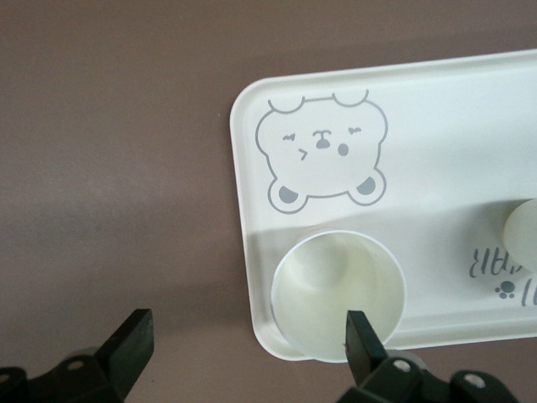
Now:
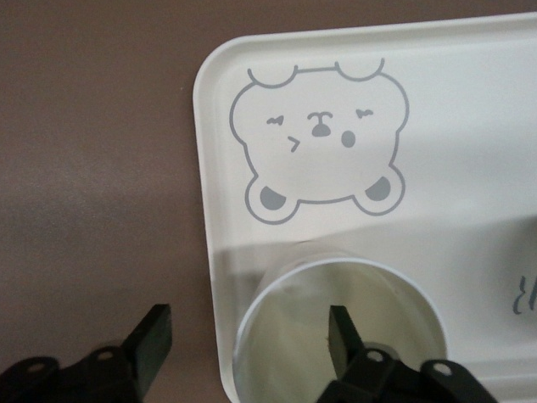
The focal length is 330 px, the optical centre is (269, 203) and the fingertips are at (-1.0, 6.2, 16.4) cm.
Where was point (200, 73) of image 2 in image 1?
[235, 104]
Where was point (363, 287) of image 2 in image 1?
[356, 260]
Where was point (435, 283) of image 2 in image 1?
[409, 256]
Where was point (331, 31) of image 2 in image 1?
[329, 73]
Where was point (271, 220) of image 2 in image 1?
[287, 210]
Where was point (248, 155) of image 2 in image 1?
[269, 163]
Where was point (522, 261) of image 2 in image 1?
[475, 237]
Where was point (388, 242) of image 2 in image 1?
[374, 225]
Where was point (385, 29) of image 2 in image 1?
[368, 69]
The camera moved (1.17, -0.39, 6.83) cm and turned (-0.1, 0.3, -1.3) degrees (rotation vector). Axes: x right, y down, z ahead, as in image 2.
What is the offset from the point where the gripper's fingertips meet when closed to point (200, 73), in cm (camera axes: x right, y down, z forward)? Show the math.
Same point in image 1: (235, 104)
Lens distortion: small
With the camera's turn undone = (235, 104) rotated by (0.1, -0.3, 1.3) degrees = (235, 103)
Disparity in x = 235 - 200 = 35 px
Pixels from centre = 235 - 269 = -34 px
Depth = (focal length * move right - pixels from centre * move ahead) / disparity = (330 * 1.17 - (-34) * 6.83) / 35 = (386.1 - (-232.22)) / 35 = 618.32 / 35 = 17.7 cm
Right of the camera = (x - centre x) * depth / focal length = (200 - 269) * 17.7 / 330 = -3.7 cm
Down from the camera = (y - centre y) * depth / focal length = (73 - 203) * 17.7 / 330 = -7.0 cm
Offset = (right, down, depth) - fingertips = (-3.7, -7.0, 17.7) - (-1.0, 6.2, 16.4) = (-2.7, -13.2, 1.3) cm
Would closing now pinch that exact spot? no
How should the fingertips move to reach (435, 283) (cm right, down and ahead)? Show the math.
Same point in image 1: (409, 256)
Lens distortion: small
With the camera's turn undone = (409, 256) rotated by (0.1, -0.3, 1.3) degrees = (406, 258)
Disparity in x = 406 - 435 = -29 px
Pixels from centre = 406 - 269 = 137 px
Depth = (focal length * move right - pixels from centre * move ahead) / disparity = (330 * 1.17 - 137 * 6.83) / (-29) = (386.1 - 935.71) / (-29) = -549.61 / (-29) = 19.0 cm
Right of the camera = (x - centre x) * depth / focal length = (435 - 269) * 19.0 / 330 = 9.6 cm
Down from the camera = (y - centre y) * depth / focal length = (283 - 203) * 19.0 / 330 = 4.6 cm
Offset = (right, down, depth) - fingertips = (9.6, 4.6, 19.0) - (-1.0, 6.2, 16.4) = (10.6, -1.6, 2.6) cm
Would closing now pinch that exact spot? no
